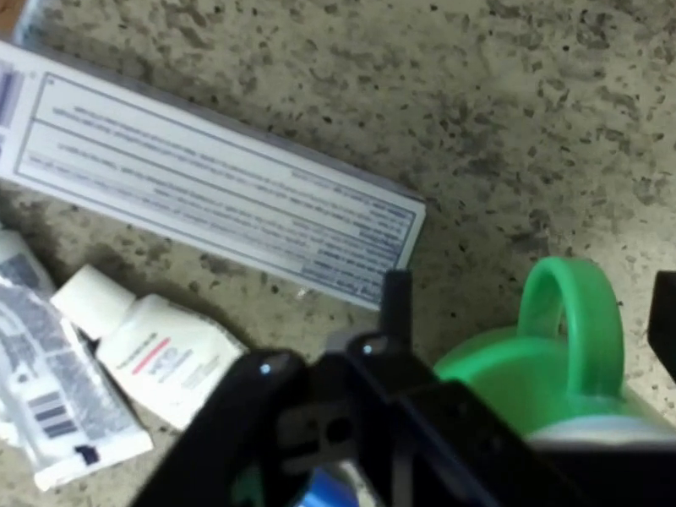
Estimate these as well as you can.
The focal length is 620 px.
### In this image, is the slim white carton located at 193,184 over 350mm away from the camera?
No

